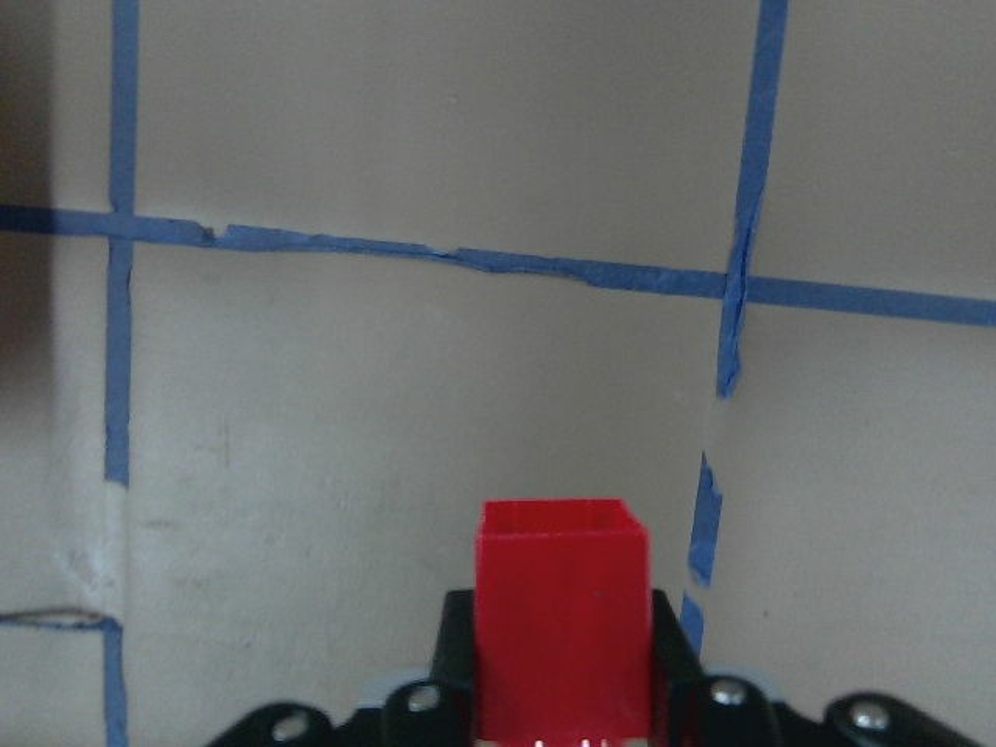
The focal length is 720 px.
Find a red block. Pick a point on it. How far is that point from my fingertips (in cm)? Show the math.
Where the fingertips would meet: at (554, 634), depth: about 16.0 cm
Red block: at (562, 598), depth: about 13.0 cm
Forward = object depth - fingertip depth = 13.0 - 16.0 = -3.0 cm
Right of the fingertips: about -0.1 cm
Down from the fingertips: about -1.7 cm
Distance = sqrt(forward^2 + right^2 + down^2) = sqrt((-3.0)^2 + (-0.1)^2 + (-1.7)^2) = 3.4 cm
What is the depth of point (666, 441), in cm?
28.3
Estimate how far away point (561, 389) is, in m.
0.282
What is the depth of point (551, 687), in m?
0.129
